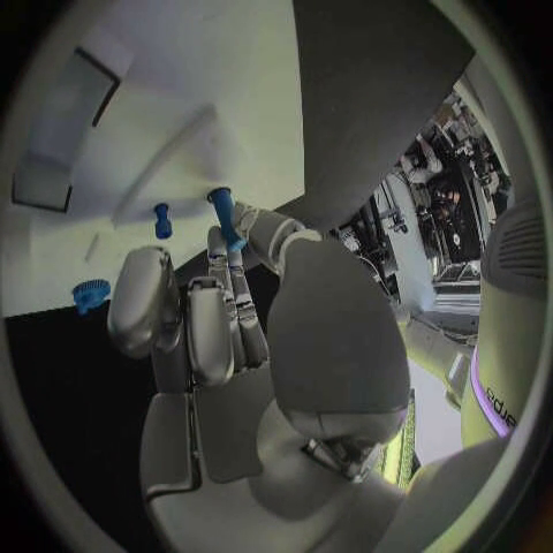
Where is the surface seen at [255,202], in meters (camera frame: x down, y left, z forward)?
(-0.069, 0.020, 0.175)

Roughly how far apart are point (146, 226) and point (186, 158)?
0.229 ft

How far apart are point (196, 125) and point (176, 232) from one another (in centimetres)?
10.5

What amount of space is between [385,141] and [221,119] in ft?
0.67

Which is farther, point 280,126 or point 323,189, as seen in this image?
point 323,189

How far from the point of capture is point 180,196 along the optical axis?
0.340ft

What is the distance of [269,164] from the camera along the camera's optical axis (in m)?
0.13

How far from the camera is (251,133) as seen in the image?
0.09 metres

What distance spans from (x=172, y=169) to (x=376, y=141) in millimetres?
218

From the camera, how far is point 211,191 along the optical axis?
11.9 centimetres

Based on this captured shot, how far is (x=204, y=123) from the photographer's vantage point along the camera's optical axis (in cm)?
6.6

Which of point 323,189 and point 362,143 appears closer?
point 362,143

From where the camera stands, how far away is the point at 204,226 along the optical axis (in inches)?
6.63

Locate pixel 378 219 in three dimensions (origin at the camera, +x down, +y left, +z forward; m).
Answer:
(-0.179, -0.427, 0.520)

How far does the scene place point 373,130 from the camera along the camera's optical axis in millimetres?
120

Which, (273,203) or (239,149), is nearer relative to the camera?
(239,149)

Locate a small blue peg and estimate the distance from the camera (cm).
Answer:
(226,217), 11.8 cm

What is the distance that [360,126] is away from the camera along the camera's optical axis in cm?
11.1
